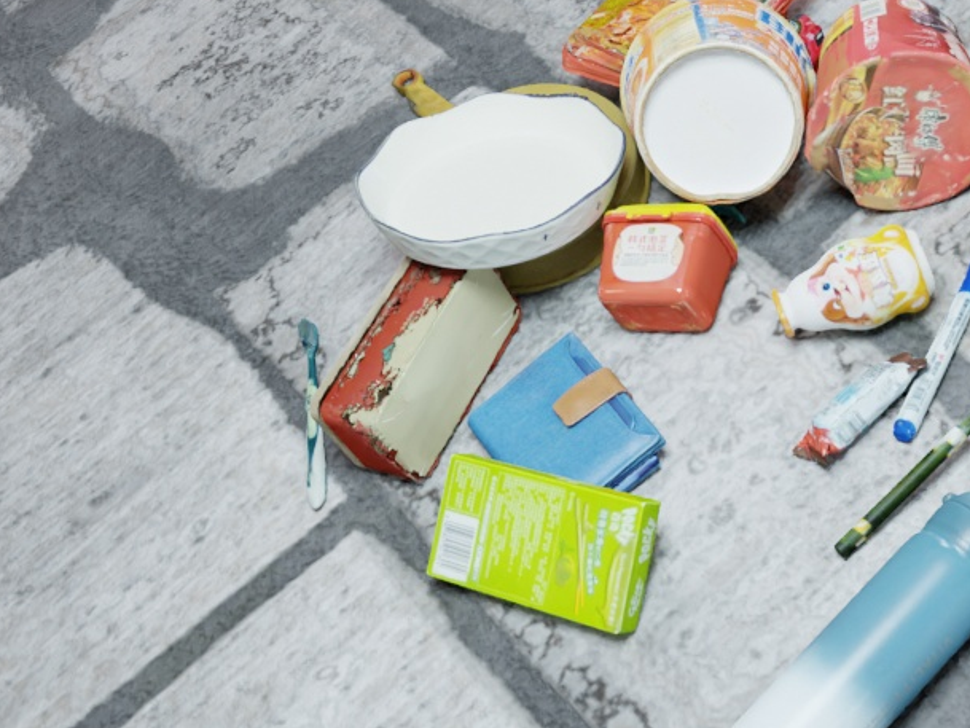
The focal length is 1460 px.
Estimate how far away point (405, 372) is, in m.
1.038
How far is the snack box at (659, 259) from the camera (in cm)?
107.0
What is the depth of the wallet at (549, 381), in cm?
102.8
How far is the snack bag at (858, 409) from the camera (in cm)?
96.6
